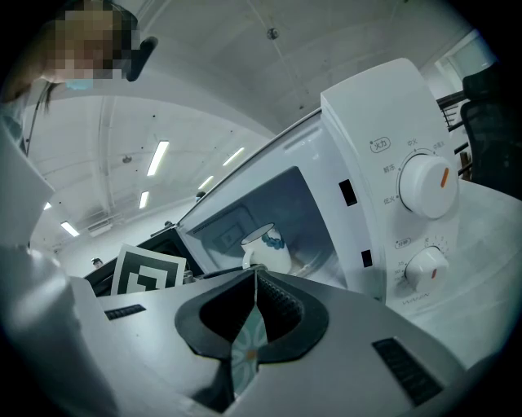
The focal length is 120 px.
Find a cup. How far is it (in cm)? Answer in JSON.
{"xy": [266, 248], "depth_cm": 19.8}
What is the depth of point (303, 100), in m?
2.859
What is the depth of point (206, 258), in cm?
28.6
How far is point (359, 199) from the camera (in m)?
0.092
